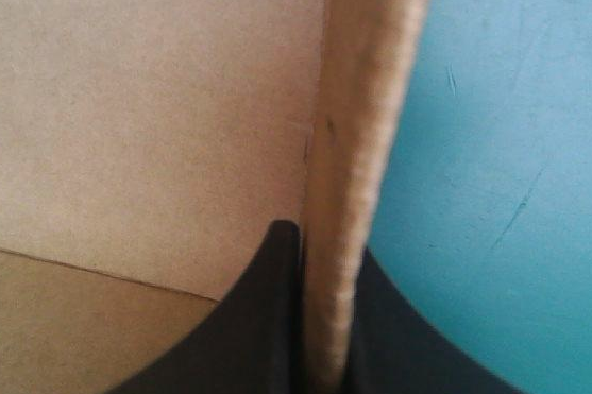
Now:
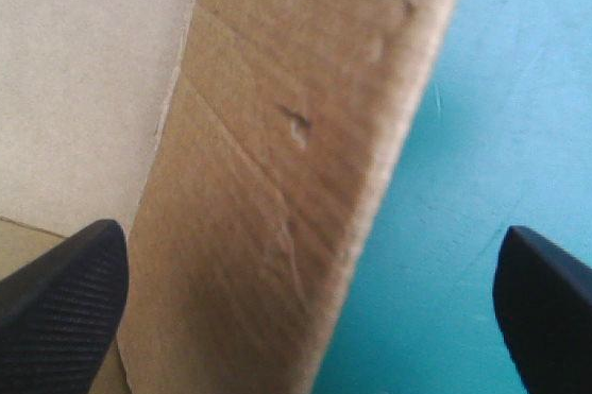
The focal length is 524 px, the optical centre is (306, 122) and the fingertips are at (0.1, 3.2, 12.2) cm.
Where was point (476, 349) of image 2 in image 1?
[512, 324]
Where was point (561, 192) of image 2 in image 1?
[580, 162]
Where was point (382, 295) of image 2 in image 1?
[414, 274]
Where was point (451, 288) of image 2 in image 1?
[481, 264]
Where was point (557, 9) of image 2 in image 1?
out of view
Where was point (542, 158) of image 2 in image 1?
[557, 130]
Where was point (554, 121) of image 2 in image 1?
[565, 93]
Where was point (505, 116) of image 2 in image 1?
[517, 91]
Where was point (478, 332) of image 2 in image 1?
[514, 307]
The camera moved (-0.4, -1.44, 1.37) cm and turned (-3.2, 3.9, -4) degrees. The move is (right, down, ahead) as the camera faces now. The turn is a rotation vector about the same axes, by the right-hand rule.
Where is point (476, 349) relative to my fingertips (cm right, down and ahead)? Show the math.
Match in image 1: (512, 324)
Lens distortion: small
Without the rotation = (512, 324) rotated by (3.2, -3.9, 4) degrees = (455, 299)
Disparity in y = 299 - 349 = -50 px
Pixels from centre = 299 - 122 = 177 px
Depth = (focal length * move down - pixels from centre * move ahead) / disparity = (524 * (-1.44) - 177 * 1.37) / (-50) = (-754.56 - 242.49) / (-50) = -997.05 / (-50) = 19.9 cm
Right of the camera = (x - centre x) * depth / focal length = (476 - 306) * 19.9 / 524 = 6.5 cm
Down from the camera = (y - centre y) * depth / focal length = (349 - 122) * 19.9 / 524 = 8.6 cm
Offset = (right, down, depth) - fingertips = (6.5, 8.6, 19.9) - (0.1, 3.2, 12.2) = (6.4, 5.4, 7.7) cm
Between the fingers? no
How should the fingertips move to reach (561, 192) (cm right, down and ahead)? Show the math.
Match in image 1: (580, 162)
Lens distortion: small
Without the rotation = (580, 162) rotated by (3.2, -3.9, 4) degrees = (533, 149)
Disparity in y = 149 - 192 = -43 px
Pixels from centre = 149 - 122 = 27 px
Depth = (focal length * move down - pixels from centre * move ahead) / disparity = (524 * (-1.44) - 27 * 1.37) / (-43) = (-754.56 - 36.99) / (-43) = -791.55 / (-43) = 18.4 cm
Right of the camera = (x - centre x) * depth / focal length = (561 - 306) * 18.4 / 524 = 9.0 cm
Down from the camera = (y - centre y) * depth / focal length = (192 - 122) * 18.4 / 524 = 2.5 cm
Offset = (right, down, depth) - fingertips = (9.0, 2.5, 18.4) - (0.1, 3.2, 12.2) = (8.9, -0.7, 6.2) cm
Between the fingers? no
